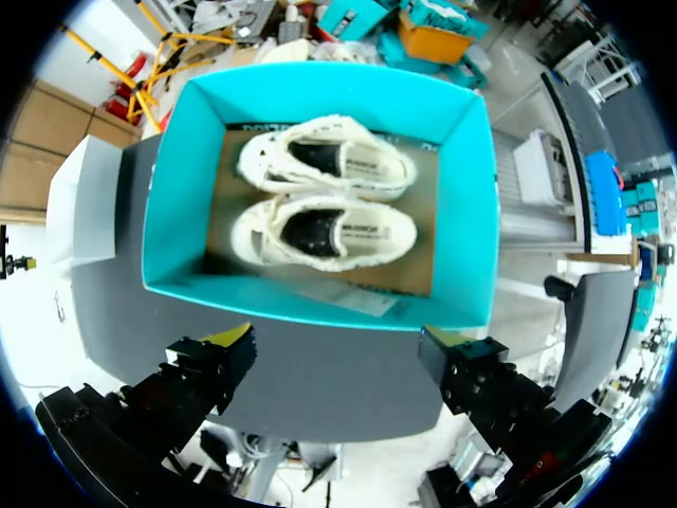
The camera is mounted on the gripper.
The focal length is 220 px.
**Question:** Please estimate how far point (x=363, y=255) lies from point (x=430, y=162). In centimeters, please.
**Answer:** Roughly 19.9 cm

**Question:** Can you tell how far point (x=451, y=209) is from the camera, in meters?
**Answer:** Roughly 0.296 m

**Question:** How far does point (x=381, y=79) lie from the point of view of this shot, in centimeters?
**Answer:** Roughly 21.3 cm

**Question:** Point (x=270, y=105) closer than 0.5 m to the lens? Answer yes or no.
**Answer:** Yes

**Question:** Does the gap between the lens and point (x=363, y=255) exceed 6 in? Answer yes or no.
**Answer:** Yes

